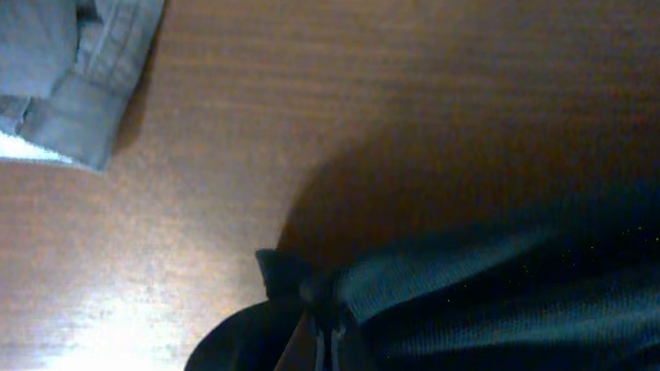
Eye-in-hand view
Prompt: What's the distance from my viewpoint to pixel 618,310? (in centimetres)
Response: Around 18.4 centimetres.

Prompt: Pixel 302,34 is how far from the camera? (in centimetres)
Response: I'd say 18.3 centimetres.

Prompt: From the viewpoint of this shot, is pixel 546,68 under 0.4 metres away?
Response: yes

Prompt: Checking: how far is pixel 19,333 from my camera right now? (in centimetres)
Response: Looks like 21.3 centimetres.

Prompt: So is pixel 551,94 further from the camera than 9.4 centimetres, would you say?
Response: yes

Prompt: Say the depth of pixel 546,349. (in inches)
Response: I'd say 7.6 inches.

